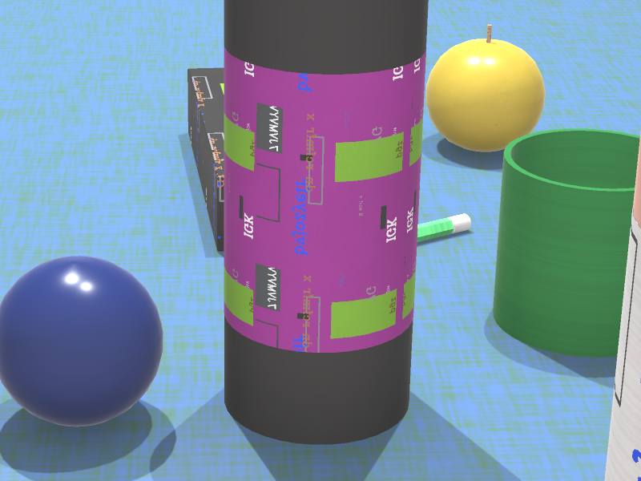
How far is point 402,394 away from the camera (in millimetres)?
652

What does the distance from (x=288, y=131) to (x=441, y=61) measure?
36.6cm

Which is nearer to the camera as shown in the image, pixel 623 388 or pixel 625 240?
pixel 623 388

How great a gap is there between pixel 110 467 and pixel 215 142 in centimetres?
26.2

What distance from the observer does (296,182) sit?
0.59 metres

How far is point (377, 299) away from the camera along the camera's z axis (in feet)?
2.03

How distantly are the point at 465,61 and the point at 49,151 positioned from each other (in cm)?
24.4

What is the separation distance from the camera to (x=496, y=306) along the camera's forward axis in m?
0.74

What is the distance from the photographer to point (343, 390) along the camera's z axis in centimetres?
62.8

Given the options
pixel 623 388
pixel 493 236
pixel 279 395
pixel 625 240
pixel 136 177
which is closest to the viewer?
pixel 623 388

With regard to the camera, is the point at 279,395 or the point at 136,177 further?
the point at 136,177

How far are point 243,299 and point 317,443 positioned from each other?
0.06m

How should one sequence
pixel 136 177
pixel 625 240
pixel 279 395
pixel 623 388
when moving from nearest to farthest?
1. pixel 623 388
2. pixel 279 395
3. pixel 625 240
4. pixel 136 177

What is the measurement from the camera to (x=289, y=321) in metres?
0.62

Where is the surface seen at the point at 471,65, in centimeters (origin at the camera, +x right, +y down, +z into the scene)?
(8.5, -9.9, 92.2)

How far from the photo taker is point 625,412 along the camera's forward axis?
1.495ft

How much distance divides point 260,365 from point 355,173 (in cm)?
8.9

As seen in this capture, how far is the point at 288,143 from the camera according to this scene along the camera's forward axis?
1.937 feet

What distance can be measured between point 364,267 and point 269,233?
0.124ft

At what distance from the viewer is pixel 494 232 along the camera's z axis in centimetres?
84.2

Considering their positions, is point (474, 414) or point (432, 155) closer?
point (474, 414)

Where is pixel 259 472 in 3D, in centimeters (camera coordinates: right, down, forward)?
(-2.3, 8.8, 61.6)

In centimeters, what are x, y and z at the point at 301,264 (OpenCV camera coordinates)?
(-0.7, 0.9, 60.7)
